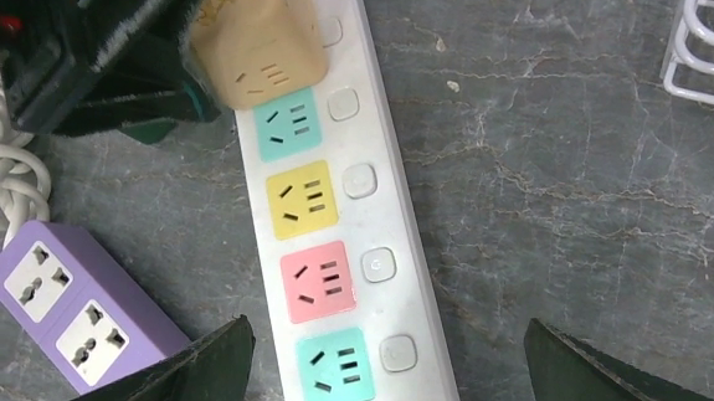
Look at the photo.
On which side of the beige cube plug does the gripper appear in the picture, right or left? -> right
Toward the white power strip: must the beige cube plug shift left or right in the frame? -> right
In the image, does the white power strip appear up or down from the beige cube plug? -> down
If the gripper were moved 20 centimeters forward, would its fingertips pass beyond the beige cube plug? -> yes
